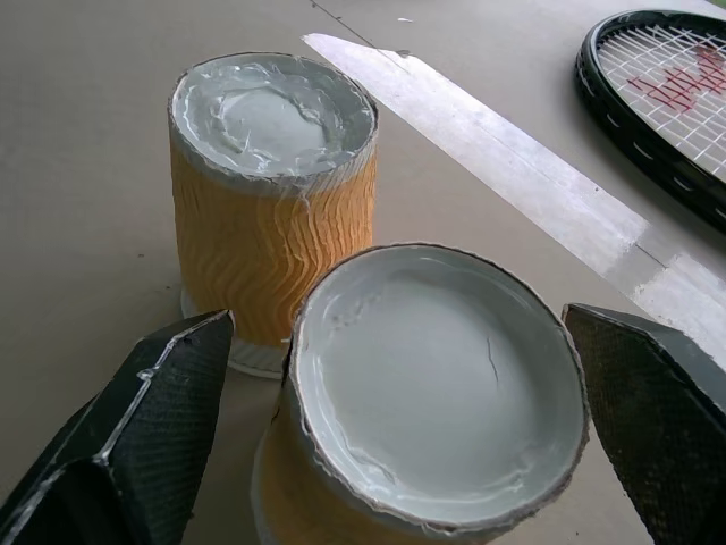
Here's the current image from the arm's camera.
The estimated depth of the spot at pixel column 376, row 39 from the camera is 29.4 centimetres.
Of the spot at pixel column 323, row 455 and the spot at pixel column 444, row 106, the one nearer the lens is the spot at pixel column 323, row 455.
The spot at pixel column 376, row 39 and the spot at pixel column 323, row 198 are 23.4 centimetres apart.
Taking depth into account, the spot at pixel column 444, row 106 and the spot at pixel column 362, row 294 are 21.1 centimetres apart.
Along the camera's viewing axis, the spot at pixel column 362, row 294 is 8.3 centimetres out.
